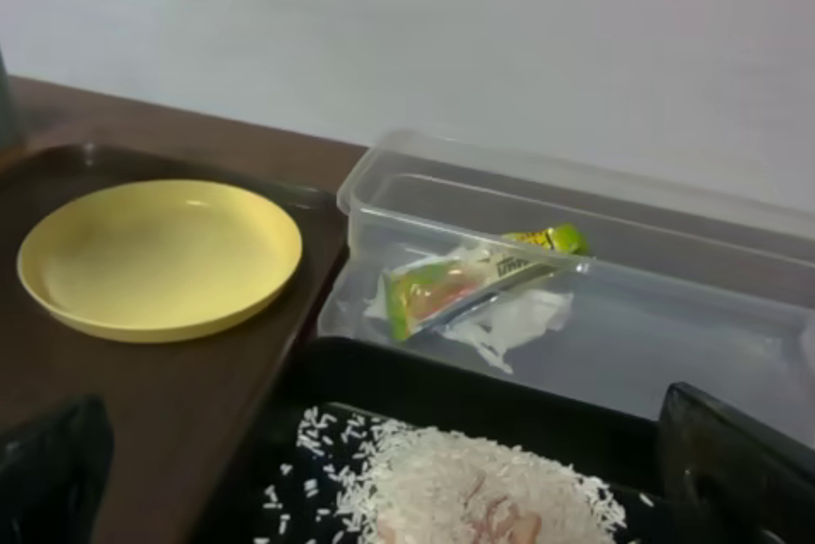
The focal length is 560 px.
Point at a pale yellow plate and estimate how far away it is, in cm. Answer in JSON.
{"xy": [159, 257], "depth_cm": 40.0}
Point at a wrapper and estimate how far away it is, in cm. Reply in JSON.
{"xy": [472, 284], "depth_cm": 34.4}
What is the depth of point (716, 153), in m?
0.534
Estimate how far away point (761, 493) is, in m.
0.066
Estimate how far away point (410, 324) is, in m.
0.345
